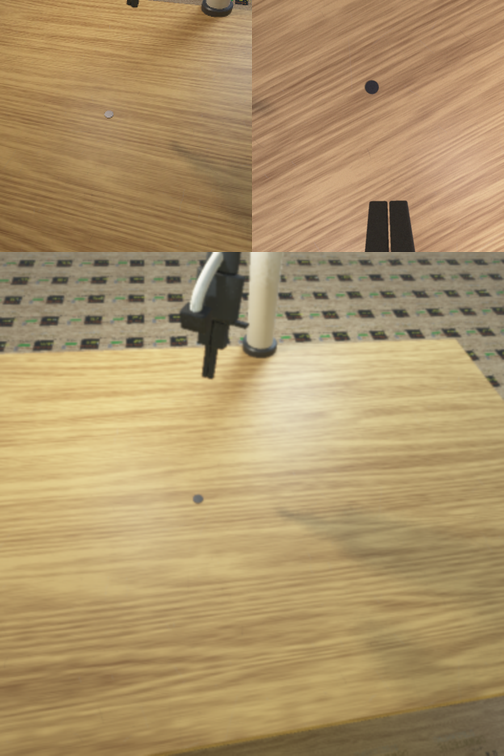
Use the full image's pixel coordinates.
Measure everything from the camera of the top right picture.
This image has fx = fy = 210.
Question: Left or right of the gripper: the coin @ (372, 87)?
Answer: My answer: left.

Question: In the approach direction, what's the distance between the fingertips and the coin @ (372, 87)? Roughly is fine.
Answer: The coin @ (372, 87): 22 cm.

